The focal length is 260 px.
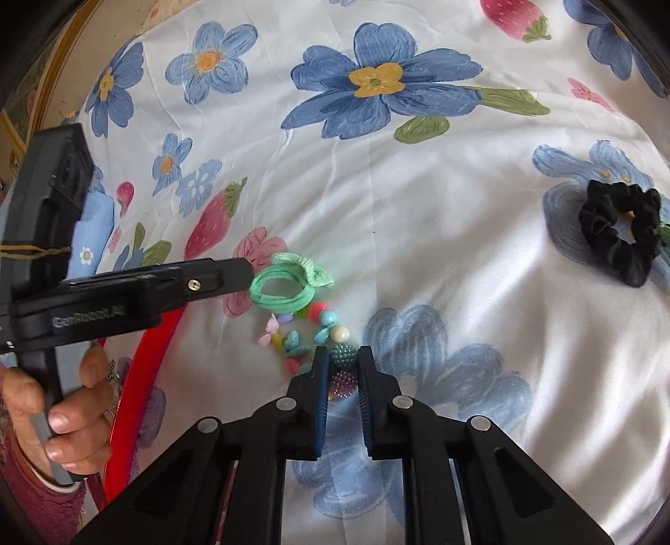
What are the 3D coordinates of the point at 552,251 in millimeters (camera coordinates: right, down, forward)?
(110, -19, 99)

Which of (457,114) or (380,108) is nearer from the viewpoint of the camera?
(457,114)

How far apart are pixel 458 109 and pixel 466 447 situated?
27.3 centimetres

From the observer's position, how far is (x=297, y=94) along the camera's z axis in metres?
0.32

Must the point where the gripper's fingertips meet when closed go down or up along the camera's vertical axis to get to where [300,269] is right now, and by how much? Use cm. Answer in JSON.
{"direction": "up", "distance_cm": 4.7}

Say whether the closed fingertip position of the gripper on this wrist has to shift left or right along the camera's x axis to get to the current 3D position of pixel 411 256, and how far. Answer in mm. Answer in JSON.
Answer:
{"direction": "right", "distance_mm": 37}

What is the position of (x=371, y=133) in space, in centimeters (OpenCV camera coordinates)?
(3.0, -14.7, 21.6)

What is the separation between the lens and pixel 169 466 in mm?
46

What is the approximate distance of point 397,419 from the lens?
0.245ft

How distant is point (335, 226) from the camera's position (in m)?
0.17

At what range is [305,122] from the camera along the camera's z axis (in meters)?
0.29

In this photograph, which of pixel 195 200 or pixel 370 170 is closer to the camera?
pixel 370 170

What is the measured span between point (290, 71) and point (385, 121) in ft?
0.71

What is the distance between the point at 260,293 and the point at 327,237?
0.06 m

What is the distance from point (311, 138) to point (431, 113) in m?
0.14

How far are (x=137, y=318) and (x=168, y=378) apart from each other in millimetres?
142

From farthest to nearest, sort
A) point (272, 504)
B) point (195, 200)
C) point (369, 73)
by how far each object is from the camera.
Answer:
1. point (195, 200)
2. point (369, 73)
3. point (272, 504)

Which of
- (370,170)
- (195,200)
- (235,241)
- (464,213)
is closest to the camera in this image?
(464,213)

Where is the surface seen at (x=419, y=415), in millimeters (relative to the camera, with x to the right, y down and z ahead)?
(26, 41, 73)

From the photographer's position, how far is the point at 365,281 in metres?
0.14

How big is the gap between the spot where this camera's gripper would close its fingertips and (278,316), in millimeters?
48

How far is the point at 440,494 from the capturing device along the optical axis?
42mm

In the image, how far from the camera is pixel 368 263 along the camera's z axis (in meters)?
0.15

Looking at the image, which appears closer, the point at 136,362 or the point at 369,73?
the point at 136,362

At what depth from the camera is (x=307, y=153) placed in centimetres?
24.1

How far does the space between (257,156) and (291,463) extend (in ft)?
1.08

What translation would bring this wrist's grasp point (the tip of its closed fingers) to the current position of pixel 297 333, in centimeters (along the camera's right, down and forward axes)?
(-2.5, -1.0, 1.2)
